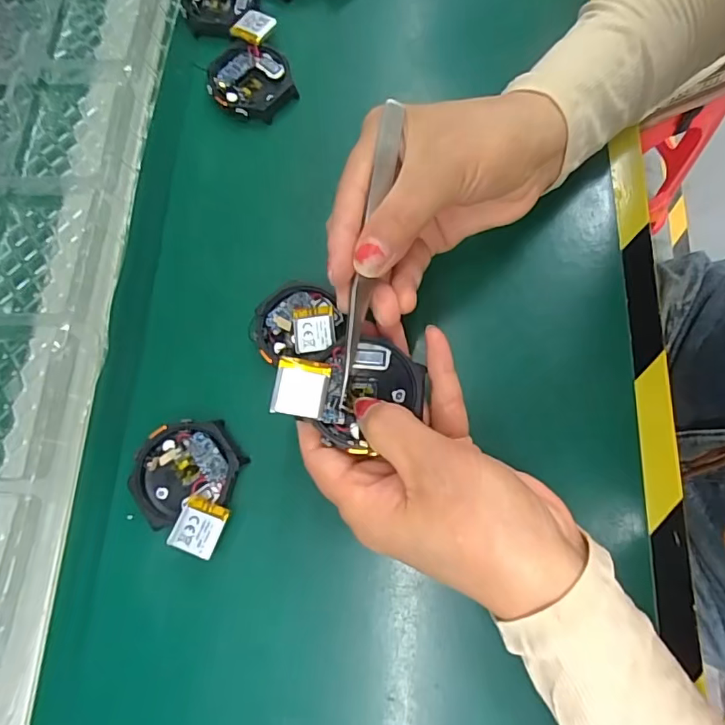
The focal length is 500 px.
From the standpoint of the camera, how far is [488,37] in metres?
0.47

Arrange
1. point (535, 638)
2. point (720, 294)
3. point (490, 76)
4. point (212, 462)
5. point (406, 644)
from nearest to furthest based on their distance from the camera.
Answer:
point (535, 638) < point (406, 644) < point (212, 462) < point (720, 294) < point (490, 76)

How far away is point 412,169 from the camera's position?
0.20m

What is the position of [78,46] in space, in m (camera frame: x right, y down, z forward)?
(-0.158, -0.176, 0.289)

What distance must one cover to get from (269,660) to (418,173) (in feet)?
0.74

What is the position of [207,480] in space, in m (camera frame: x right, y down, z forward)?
(-0.076, 0.058, 0.251)

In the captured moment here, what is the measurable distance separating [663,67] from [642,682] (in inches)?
11.13

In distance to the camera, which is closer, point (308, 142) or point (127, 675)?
point (127, 675)

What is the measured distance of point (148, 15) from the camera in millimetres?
285

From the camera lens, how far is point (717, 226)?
3.790 ft

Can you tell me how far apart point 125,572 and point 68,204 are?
184 millimetres

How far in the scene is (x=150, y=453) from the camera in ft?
0.84

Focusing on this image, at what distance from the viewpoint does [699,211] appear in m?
1.15

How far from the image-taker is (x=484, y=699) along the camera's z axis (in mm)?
222

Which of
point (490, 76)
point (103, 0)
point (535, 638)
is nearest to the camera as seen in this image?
point (535, 638)

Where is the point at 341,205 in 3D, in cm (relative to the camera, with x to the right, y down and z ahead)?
(-0.8, -6.5, 20.8)

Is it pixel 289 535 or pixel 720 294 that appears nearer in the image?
pixel 289 535

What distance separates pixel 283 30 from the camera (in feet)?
1.07

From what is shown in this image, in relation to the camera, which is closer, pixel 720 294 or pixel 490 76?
pixel 720 294

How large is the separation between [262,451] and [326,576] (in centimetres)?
6.9

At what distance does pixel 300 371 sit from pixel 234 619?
0.13 meters

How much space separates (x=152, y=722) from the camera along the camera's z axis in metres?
0.24

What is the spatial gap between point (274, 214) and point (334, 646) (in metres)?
0.23
